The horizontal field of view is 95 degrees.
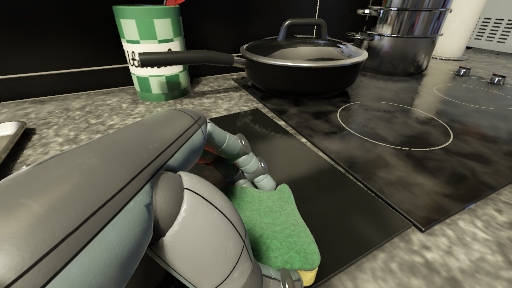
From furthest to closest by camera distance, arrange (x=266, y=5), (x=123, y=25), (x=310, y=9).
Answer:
(x=310, y=9)
(x=266, y=5)
(x=123, y=25)

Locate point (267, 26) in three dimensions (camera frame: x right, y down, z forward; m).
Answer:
(0.030, -0.306, 0.618)

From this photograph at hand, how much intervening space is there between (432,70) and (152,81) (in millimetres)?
730

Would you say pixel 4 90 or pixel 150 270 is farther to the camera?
pixel 4 90

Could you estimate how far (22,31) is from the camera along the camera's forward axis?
429mm

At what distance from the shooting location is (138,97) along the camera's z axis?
49.8 cm

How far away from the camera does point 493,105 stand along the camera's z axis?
0.458 metres

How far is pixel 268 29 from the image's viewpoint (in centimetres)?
62.3

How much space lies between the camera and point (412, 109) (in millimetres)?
440

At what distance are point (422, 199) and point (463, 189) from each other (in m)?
0.056

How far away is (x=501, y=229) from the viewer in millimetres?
224

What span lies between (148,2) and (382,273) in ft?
1.933

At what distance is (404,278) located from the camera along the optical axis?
185mm

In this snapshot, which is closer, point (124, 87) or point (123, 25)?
point (123, 25)

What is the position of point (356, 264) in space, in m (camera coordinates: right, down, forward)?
(0.082, 0.099, 0.194)

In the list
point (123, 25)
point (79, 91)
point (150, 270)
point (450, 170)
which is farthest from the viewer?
point (79, 91)

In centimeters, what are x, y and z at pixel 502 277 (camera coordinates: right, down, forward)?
(19.4, 10.5, 18.6)

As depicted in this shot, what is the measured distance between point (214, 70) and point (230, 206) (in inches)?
22.37

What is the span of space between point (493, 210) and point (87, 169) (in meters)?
0.347

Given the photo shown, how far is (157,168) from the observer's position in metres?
0.085

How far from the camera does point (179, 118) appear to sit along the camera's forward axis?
0.386 feet

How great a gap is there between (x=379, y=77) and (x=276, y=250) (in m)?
0.590

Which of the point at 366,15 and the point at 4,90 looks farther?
the point at 366,15
